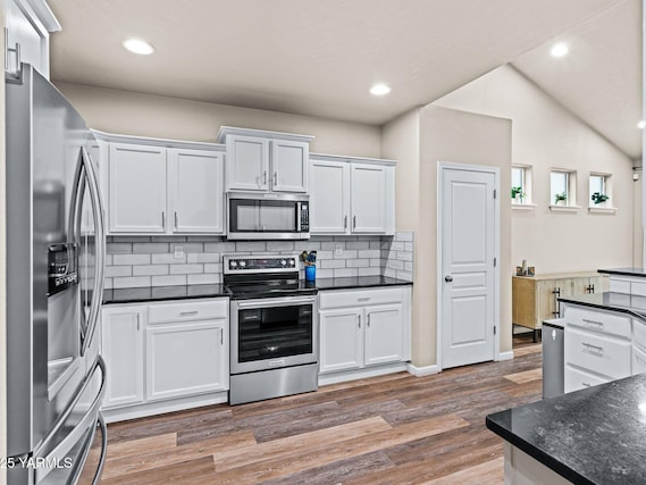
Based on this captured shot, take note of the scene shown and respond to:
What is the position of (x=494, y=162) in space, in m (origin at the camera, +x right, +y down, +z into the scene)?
(1.83, -0.85, 4.07)

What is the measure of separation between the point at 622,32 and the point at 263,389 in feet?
17.2

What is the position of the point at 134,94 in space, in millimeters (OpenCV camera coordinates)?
(-1662, -1304, 3477)

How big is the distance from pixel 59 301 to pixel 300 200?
8.48 feet

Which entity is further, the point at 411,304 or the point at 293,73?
the point at 411,304

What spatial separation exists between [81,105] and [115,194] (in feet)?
2.89

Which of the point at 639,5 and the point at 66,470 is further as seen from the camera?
the point at 639,5

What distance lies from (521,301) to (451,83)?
3126 millimetres

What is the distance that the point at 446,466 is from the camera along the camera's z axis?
2.26m

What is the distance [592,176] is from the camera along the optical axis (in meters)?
6.07

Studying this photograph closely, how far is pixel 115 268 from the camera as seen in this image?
3.38 metres

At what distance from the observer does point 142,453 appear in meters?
2.49

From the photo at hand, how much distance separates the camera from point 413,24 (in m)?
2.32

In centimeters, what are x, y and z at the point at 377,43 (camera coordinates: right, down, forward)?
(36, -133, 257)

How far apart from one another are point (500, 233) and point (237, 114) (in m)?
2.99

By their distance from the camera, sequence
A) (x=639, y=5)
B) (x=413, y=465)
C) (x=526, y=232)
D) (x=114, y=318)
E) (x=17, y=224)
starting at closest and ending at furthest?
1. (x=17, y=224)
2. (x=413, y=465)
3. (x=114, y=318)
4. (x=639, y=5)
5. (x=526, y=232)

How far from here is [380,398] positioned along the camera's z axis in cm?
324

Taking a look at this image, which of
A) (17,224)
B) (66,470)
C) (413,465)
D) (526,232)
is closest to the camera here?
(17,224)

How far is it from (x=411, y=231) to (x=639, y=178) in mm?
5171

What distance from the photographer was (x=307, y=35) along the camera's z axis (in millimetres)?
2489

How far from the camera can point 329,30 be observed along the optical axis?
7.95 ft

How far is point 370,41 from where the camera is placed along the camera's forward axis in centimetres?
255

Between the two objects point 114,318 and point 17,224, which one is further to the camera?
point 114,318
